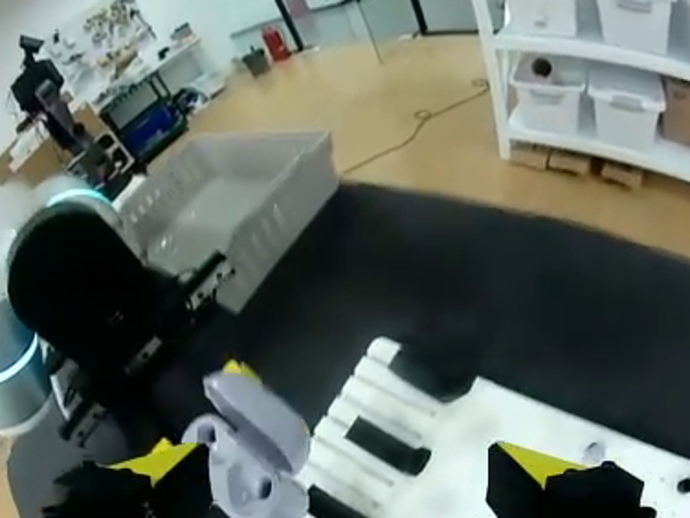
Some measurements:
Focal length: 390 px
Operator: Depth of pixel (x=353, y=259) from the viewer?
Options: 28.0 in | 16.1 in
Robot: 16.1 in
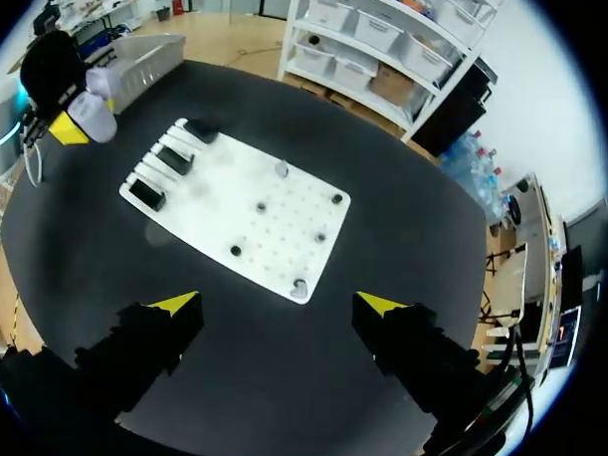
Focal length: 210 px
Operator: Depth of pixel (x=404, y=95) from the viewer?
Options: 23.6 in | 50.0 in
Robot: 50.0 in
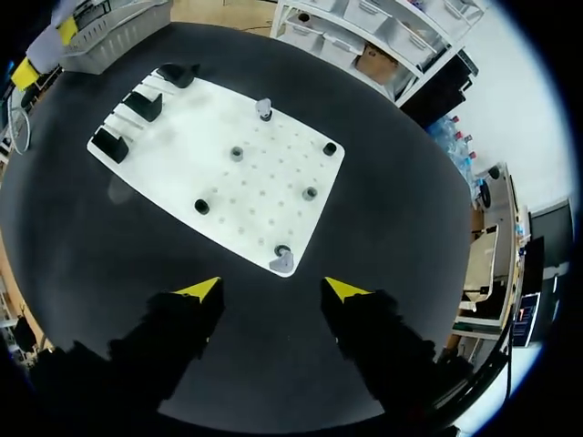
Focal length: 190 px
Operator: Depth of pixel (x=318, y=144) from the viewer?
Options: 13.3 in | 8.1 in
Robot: 8.1 in
